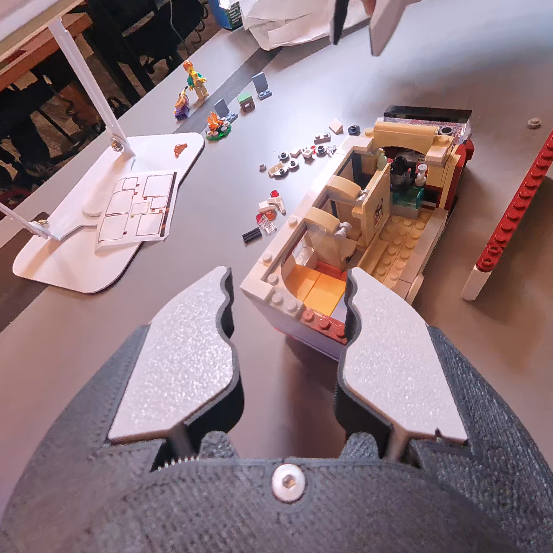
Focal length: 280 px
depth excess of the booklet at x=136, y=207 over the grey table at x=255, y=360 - 4.8 in
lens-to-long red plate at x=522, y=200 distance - 5.7 in
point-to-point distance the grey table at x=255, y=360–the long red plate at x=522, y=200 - 7.0 in
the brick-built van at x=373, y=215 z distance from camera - 6.2 in
